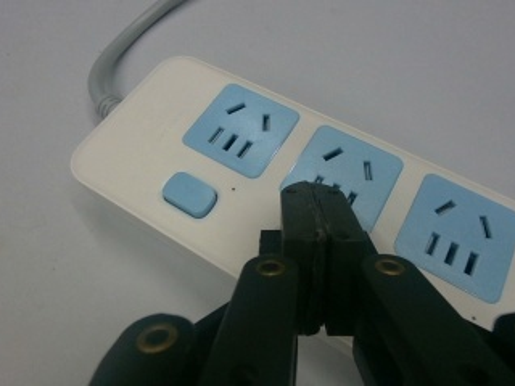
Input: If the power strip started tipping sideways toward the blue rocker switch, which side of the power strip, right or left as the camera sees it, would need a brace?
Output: left
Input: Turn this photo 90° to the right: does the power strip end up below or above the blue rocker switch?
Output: below
